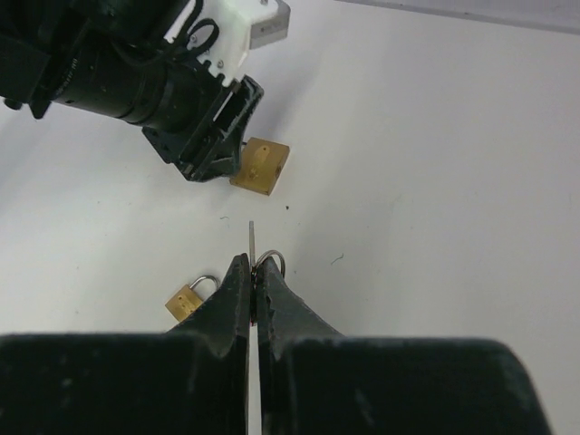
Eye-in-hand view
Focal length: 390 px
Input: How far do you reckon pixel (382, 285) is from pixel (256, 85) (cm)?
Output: approx. 22.6cm
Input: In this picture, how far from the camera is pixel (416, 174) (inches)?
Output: approx. 17.7in
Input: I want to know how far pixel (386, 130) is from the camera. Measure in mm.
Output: approx. 481mm
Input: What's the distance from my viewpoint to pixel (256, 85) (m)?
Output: approx. 0.314m
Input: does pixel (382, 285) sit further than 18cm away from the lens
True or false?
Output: true
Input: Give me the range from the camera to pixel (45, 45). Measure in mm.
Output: approx. 207mm
